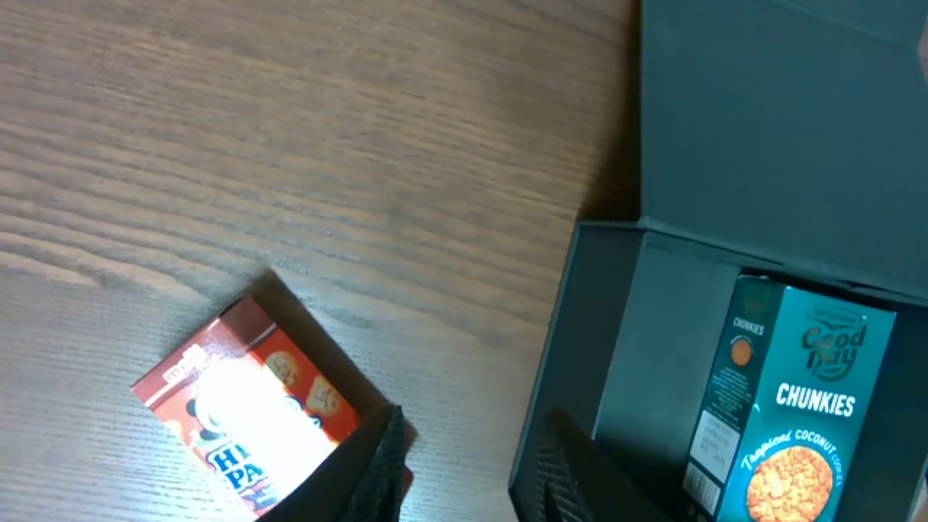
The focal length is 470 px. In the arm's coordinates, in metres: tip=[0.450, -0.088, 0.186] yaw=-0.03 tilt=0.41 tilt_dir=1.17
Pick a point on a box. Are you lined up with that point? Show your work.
Box: pixel (804, 341)
Going straight down, the gripper lands at: (416, 292)
Error right in the image: about 0.222 m
Error up in the image: about -0.025 m
Image right, in the arm's axes = (cos(yaw), sin(yaw)) = (cos(-0.03), sin(-0.03)) = (1.000, -0.030)
Image up, in the arm's axes = (-sin(yaw), cos(yaw)) = (0.030, 1.000)
Move = error right * image right + error up * image up = 0.222 * (1.000, -0.030) + (-0.025) * (0.030, 1.000) = (0.221, -0.032) m
Goal = tip + move = (0.450, -0.088) + (0.221, -0.032) = (0.671, -0.120) m
Distance to move = sqrt(0.221^2 + (-0.032)^2) = 0.223 m
Lined up (within 0.02 m)? 0.223 >= 0.02, so no
